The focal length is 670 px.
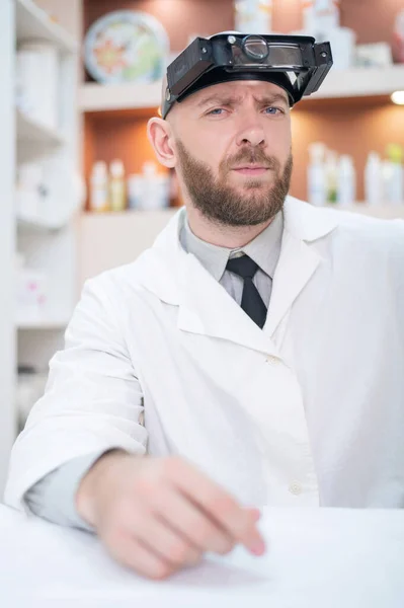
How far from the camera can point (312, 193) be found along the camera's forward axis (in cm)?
334

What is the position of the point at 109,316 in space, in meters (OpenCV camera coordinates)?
(-0.19, 0.03, 1.38)

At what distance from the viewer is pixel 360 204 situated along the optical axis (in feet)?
10.8

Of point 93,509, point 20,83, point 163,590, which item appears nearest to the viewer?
point 163,590

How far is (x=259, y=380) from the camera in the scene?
4.26 ft

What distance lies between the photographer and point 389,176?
3.30 m

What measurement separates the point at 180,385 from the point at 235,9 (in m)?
2.79

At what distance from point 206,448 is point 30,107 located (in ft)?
7.79

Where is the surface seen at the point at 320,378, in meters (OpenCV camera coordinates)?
(0.24, 0.15, 1.35)

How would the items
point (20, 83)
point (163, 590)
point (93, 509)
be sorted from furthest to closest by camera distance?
point (20, 83)
point (93, 509)
point (163, 590)

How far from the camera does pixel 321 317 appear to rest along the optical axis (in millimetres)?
1396

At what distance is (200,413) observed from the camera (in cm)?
135

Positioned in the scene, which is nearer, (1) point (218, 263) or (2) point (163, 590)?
(2) point (163, 590)

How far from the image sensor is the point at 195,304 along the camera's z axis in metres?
1.39

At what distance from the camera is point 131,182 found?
3.56 meters

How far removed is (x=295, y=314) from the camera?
1383 mm

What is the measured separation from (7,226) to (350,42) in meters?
1.93

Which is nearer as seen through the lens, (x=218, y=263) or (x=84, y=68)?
(x=218, y=263)

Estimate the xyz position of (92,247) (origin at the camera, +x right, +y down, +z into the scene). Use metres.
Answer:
(-0.59, -0.30, 3.58)

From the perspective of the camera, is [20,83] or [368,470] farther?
[20,83]

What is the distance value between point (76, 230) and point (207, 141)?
2293 millimetres

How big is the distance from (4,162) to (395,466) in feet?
6.65

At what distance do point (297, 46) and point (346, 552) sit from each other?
93cm
